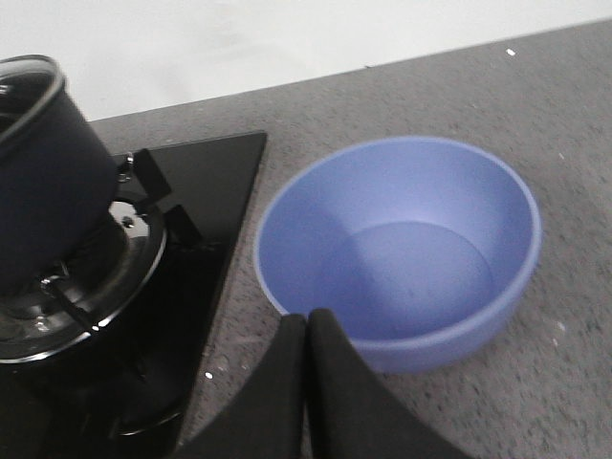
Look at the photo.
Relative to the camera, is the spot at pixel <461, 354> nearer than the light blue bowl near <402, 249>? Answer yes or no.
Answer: Yes
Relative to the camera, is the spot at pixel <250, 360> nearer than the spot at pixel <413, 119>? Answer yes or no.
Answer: Yes
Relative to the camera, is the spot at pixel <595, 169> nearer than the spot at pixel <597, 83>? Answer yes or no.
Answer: Yes
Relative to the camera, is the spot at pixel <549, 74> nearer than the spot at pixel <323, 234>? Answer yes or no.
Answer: No
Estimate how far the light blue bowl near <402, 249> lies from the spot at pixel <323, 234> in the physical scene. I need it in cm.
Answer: 5.3 centimetres
